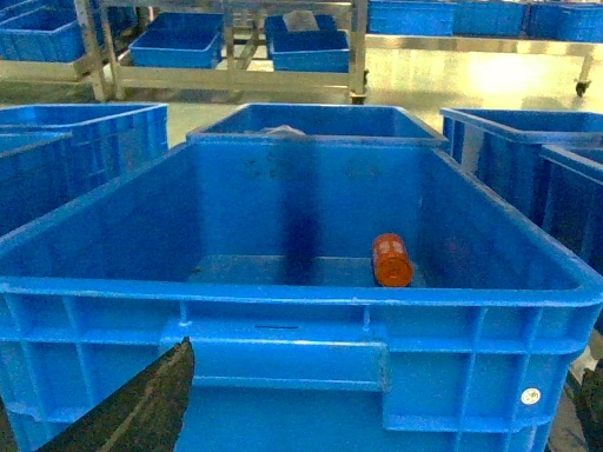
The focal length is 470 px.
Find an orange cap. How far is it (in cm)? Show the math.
Location: (393, 268)
Edges: (372, 260), (409, 260)
Size in pixels = 409 - 372 = 37 px
True size ~ 4.3 cm
Depth = focal length * true size / size in pixels = 470 * 4.3 / 37 = 54.6 cm
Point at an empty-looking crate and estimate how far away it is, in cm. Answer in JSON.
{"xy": [413, 394], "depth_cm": 24.0}
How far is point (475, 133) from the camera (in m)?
0.828
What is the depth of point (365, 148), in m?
0.593
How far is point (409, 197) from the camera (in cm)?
61.4
